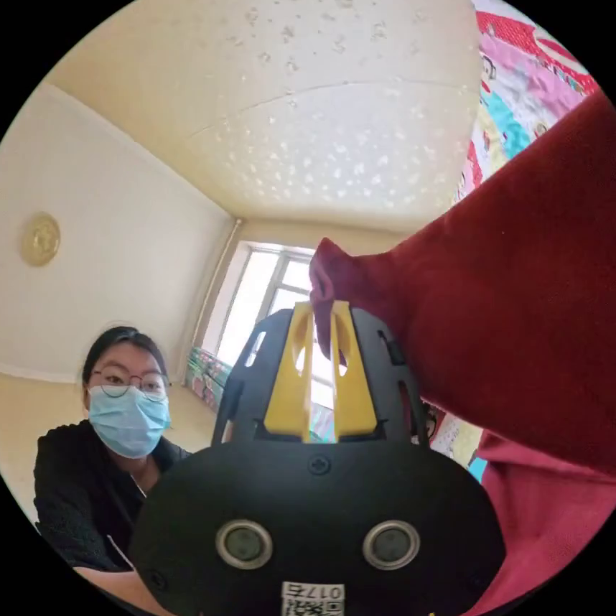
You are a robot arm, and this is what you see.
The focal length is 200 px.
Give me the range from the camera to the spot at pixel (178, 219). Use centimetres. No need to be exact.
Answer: 181 centimetres
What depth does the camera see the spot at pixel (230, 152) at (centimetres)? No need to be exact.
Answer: 117 centimetres
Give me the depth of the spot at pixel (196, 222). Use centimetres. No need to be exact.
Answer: 202 centimetres
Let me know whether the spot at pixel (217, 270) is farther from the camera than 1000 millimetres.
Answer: yes
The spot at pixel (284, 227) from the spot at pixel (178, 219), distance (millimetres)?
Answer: 1193 millimetres
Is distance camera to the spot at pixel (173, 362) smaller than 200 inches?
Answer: yes
